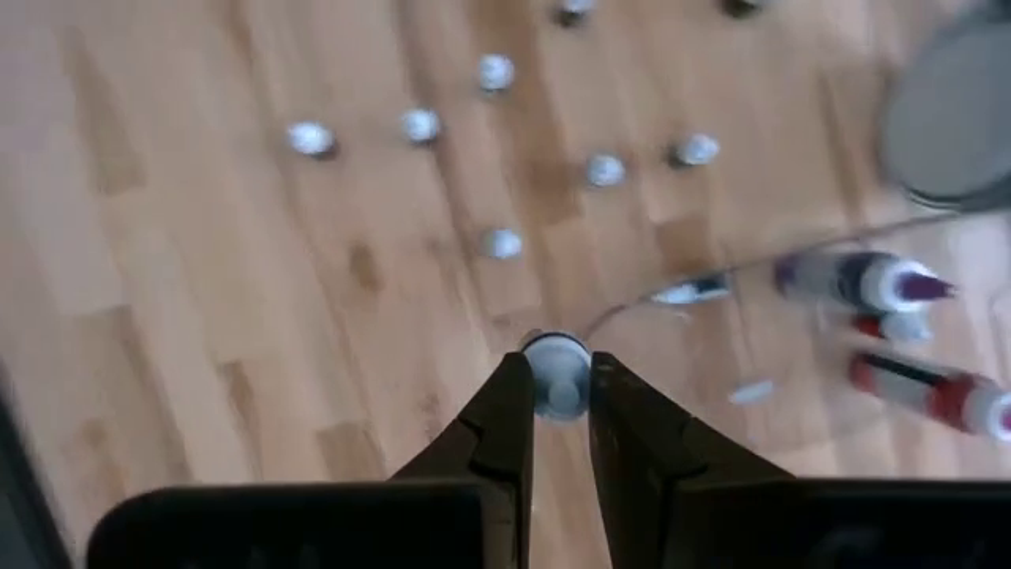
Input: Seen from the camera, does reaching the small bottle near (872, 282) from its left put the hand between the white cap near (419, 120) and the small bottle near (872, 282)? Return JSON.
Output: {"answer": "yes"}
Input: A speaker who always confuses left and right asks for 'the left one' of the small bottle near (872, 282) and the white cap near (419, 120) in this picture. Which do they actually want, the small bottle near (872, 282) or the white cap near (419, 120)? Return JSON.
Output: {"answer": "the small bottle"}
